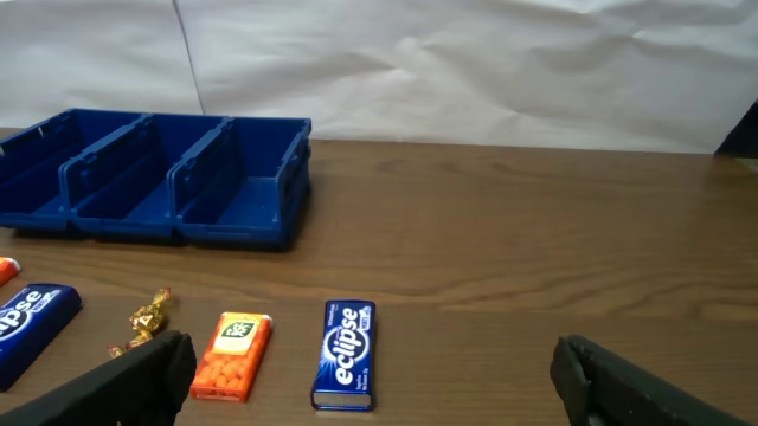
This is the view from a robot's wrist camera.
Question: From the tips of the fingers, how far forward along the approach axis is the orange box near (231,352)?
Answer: 11.6 cm

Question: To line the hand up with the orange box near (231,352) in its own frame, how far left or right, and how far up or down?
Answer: left 10.3 cm; down 13.5 cm

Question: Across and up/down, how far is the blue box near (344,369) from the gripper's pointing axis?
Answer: left 2.3 cm; down 13.2 cm

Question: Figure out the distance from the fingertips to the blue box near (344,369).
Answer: 16.8 cm

